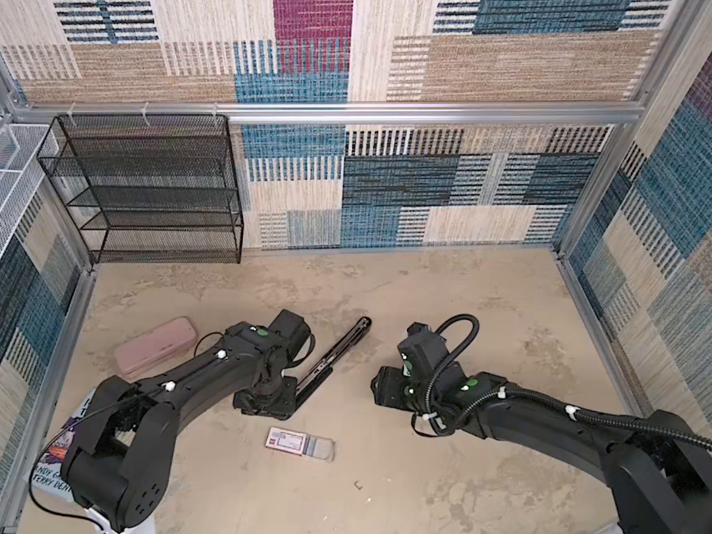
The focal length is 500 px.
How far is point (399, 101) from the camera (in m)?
0.988
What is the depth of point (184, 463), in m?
0.906
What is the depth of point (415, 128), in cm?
103.8
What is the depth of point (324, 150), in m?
1.071
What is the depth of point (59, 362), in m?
1.078
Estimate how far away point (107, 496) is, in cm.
47.9
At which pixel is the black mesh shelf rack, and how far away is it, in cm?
(139, 188), 112.5 cm
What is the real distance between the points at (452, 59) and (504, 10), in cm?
11.1
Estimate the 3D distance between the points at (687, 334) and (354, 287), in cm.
64.2
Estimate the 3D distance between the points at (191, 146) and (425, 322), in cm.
60.4
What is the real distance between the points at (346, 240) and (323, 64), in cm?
44.8
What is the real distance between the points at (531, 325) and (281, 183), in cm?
63.9
